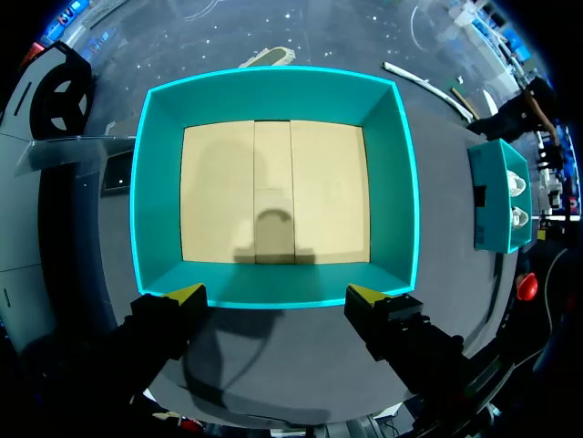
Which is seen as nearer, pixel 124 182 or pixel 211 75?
pixel 211 75

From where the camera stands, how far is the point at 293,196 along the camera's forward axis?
0.332 metres

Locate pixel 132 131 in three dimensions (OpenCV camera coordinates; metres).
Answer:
(-0.368, -0.209, 0.329)

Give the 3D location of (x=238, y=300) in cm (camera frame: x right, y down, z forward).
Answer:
(-5.2, 9.5, 20.2)

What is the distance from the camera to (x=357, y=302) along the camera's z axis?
95mm

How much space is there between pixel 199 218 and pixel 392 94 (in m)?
0.379

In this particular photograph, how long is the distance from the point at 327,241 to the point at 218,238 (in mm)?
193

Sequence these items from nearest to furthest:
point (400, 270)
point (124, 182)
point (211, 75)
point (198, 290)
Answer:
point (198, 290)
point (211, 75)
point (400, 270)
point (124, 182)

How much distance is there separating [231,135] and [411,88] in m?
0.481

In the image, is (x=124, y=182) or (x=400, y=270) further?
(x=124, y=182)

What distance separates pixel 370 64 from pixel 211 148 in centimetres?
44.4

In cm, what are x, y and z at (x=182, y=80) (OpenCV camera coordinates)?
(-14.2, -19.3, 19.4)

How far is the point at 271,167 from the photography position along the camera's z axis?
0.330 m

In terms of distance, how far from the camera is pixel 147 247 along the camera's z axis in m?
0.221

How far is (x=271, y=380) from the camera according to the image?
342 mm

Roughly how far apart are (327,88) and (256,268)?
0.302m

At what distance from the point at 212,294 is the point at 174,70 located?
1.720 feet

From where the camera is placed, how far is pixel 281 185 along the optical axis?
0.331 m

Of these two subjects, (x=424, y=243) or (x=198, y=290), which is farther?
(x=424, y=243)

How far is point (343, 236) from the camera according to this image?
1.100 ft

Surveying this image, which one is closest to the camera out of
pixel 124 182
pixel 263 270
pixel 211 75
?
pixel 211 75

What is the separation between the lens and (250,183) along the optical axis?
1.076ft

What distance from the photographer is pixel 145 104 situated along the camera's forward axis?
0.631 feet
